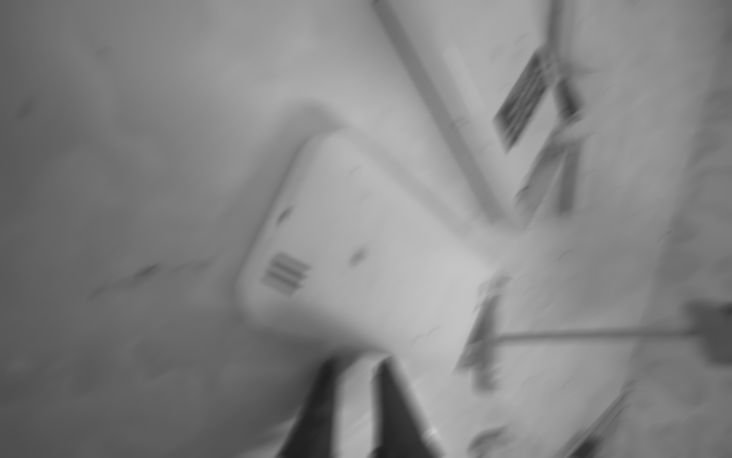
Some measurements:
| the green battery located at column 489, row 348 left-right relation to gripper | right |
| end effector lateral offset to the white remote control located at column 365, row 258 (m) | right by 0.003 |
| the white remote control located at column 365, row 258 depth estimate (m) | 0.075 |
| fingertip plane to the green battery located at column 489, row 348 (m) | 0.020 |
